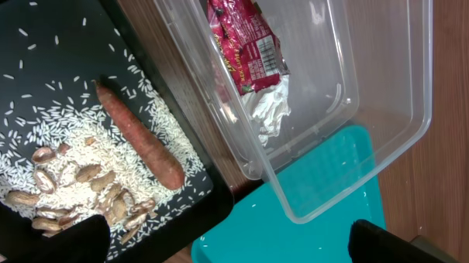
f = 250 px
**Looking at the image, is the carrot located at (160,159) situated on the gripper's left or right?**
left

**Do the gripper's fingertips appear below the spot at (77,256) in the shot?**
no

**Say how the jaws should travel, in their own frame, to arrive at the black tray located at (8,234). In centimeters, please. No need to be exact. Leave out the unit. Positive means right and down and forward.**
(-20, 10, 9)

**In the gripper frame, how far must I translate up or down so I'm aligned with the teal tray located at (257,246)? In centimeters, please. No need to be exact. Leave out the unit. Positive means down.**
24

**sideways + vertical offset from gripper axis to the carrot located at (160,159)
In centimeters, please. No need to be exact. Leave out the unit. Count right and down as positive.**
(-7, 5)

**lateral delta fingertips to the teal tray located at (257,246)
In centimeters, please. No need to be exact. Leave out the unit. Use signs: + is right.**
4

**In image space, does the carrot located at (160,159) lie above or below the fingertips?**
above

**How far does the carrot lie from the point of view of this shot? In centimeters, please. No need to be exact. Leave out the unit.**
24

